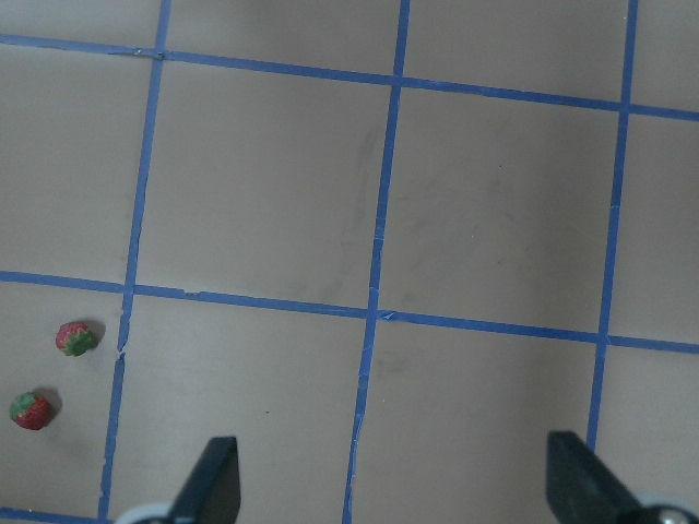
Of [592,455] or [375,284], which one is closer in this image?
[592,455]

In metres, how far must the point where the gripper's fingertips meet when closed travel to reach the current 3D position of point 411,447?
0.374

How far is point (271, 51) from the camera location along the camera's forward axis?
1.662 feet

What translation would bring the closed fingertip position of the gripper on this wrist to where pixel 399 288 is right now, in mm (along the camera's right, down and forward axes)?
(36, -33, 349)

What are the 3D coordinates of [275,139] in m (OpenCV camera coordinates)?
(-0.075, -0.124, 0.507)

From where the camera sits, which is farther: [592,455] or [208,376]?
[208,376]

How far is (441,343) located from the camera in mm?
510

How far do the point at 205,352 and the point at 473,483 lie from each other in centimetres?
29.9

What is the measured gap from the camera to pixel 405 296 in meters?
0.509

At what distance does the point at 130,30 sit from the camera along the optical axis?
1.653 feet

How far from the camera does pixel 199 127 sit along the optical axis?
19.89 inches

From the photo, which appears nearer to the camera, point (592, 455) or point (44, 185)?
point (592, 455)

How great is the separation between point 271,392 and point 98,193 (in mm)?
262

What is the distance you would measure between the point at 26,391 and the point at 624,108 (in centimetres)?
66.4

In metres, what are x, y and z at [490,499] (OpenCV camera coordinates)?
(0.141, 0.238, 0.511)

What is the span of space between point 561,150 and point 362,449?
0.363 meters

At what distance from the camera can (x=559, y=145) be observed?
1.681ft

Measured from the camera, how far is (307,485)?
1.665ft

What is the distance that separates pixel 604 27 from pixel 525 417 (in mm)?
404

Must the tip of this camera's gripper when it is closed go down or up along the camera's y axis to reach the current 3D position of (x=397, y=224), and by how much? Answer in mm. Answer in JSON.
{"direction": "up", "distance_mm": 97}

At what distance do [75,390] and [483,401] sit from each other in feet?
1.335

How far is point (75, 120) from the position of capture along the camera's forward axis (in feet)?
1.649

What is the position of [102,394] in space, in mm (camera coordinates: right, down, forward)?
(-247, 130, 503)

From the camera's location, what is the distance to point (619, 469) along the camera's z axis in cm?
51.4

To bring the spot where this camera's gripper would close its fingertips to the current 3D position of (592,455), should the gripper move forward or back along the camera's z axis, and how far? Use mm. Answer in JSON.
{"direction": "back", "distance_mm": 32}
